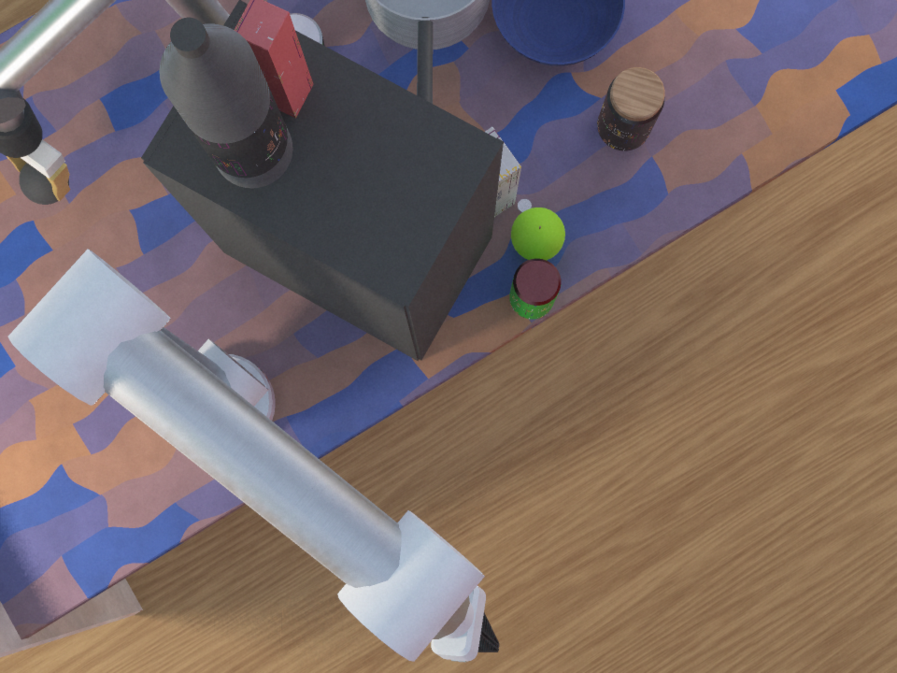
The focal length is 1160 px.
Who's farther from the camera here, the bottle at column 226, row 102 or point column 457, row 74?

Point column 457, row 74, it's more distant.

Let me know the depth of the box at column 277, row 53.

That's 112 cm.

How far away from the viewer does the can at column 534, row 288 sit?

158 cm from the camera.

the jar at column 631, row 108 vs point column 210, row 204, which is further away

The jar at column 631, row 108, I'd say.

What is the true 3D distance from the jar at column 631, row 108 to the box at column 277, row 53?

approx 64 cm

